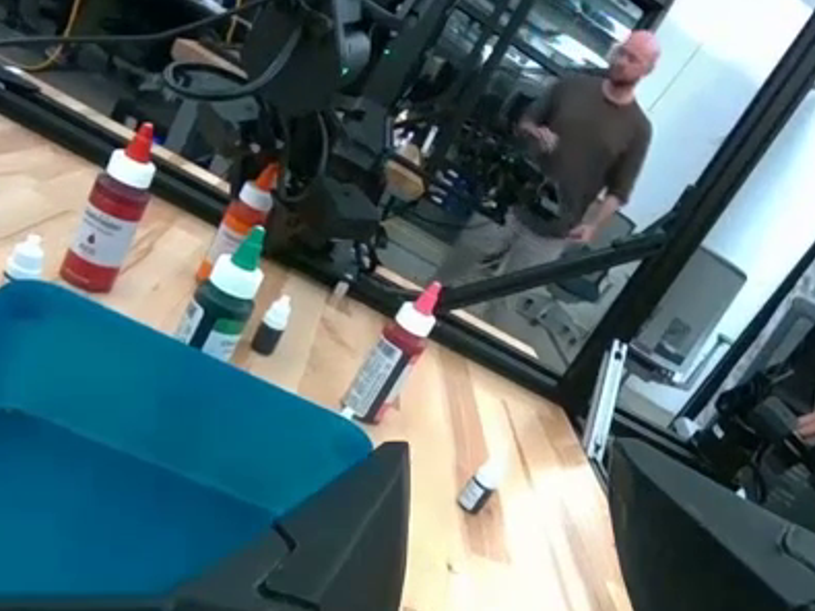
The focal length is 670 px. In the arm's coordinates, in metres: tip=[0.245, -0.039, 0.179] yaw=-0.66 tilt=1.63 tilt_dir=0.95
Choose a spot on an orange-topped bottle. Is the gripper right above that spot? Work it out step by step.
Orange-topped bottle: pixel (250, 207)
Spot straight below the gripper: below the image
Offset right in the image ≈ -0.152 m
Offset up in the image ≈ 0.414 m
Image right, in the arm's axes = (cos(yaw), sin(yaw)) = (cos(-0.66), sin(-0.66)) = (0.790, -0.613)
Image up, in the arm's axes = (-sin(yaw), cos(yaw)) = (0.613, 0.790)
Move = offset right · image right + offset up · image up = -0.152 · (0.790, -0.613) + 0.414 · (0.613, 0.790) = (0.134, 0.420) m
Target = tip + move = (0.245, -0.039) + (0.134, 0.420) = (0.379, 0.381) m
Distance to move = √(0.134² + 0.420²) = 0.441 m
Lined up (within 0.02 m)? 0.441 ≥ 0.02, so no
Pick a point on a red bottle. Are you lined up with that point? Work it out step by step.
Red bottle: pixel (116, 199)
Spot straight below the gripper: below the image
Offset right in the image ≈ -0.215 m
Offset up in the image ≈ 0.349 m
Image right, in the arm's axes = (cos(yaw), sin(yaw)) = (cos(-0.66), sin(-0.66)) = (0.790, -0.613)
Image up, in the arm's axes = (-sin(yaw), cos(yaw)) = (0.613, 0.790)
Move = offset right · image right + offset up · image up = -0.215 · (0.790, -0.613) + 0.349 · (0.613, 0.790) = (0.044, 0.408) m
Target = tip + move = (0.245, -0.039) + (0.044, 0.408) = (0.289, 0.369) m
Distance to move = √(0.044² + 0.408²) = 0.410 m
Lined up (within 0.02 m)? 0.410 ≥ 0.02, so no
